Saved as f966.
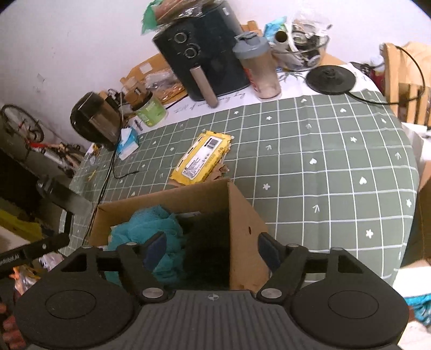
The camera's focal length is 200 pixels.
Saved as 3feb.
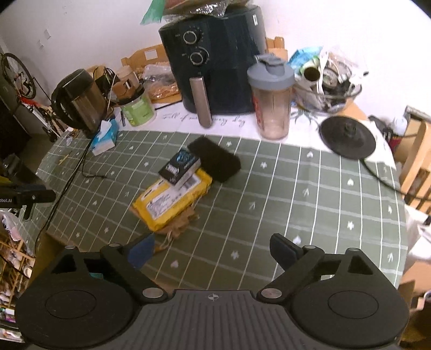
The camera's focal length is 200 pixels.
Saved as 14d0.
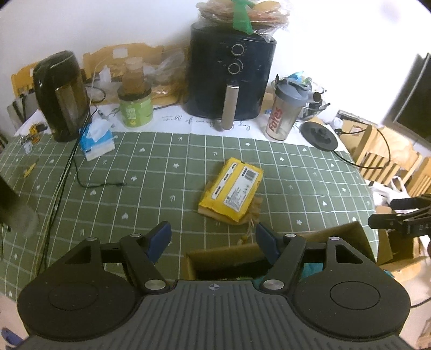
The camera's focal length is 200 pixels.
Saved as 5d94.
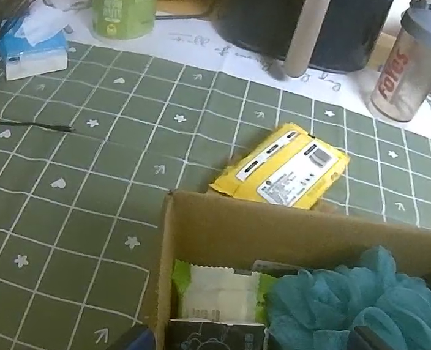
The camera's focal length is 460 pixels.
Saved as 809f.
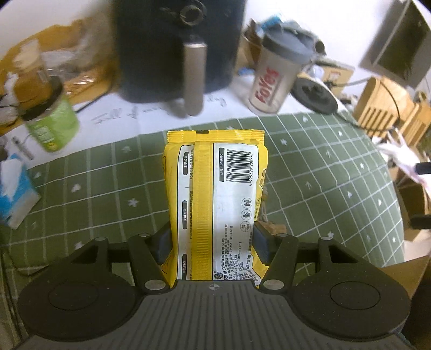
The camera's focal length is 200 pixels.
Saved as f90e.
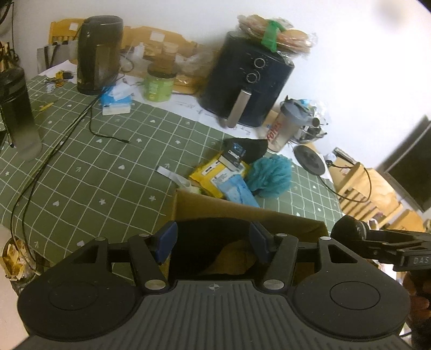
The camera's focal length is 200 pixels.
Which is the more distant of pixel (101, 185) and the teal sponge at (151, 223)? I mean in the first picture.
Pixel (101, 185).
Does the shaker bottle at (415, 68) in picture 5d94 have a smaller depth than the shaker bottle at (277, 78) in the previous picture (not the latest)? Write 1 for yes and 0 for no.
0
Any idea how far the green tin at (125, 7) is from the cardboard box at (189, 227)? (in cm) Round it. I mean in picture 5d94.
Around 46 centimeters.
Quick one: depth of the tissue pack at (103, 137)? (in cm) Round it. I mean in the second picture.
Around 57 centimeters.
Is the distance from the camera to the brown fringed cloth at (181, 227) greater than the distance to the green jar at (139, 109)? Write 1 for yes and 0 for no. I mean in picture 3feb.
0
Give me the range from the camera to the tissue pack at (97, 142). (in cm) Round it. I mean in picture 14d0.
Around 45 centimeters.
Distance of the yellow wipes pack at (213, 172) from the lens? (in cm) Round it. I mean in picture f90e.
Around 46 centimeters.
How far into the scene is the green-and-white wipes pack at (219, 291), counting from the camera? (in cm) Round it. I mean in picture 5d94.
Around 25 centimeters.
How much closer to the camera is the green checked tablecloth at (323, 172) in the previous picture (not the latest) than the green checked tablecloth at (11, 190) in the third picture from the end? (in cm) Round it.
10 centimeters.
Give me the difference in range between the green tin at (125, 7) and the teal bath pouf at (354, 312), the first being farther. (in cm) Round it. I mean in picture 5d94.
Around 40 centimeters.
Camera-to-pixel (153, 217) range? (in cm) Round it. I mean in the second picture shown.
Around 37 centimeters.
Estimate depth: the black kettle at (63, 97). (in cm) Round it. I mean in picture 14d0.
Around 40 centimeters.
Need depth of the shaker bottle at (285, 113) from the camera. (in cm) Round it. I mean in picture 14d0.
Around 50 centimeters.
